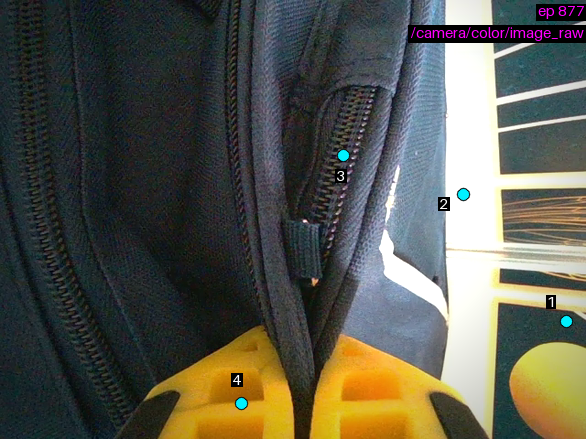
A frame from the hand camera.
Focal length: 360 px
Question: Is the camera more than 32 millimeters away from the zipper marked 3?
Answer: yes

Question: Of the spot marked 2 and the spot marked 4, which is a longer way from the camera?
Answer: spot marked 2

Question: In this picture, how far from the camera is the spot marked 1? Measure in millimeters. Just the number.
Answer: 694

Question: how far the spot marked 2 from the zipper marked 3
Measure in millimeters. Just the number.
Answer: 655

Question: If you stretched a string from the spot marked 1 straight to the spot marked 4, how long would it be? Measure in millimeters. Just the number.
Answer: 849

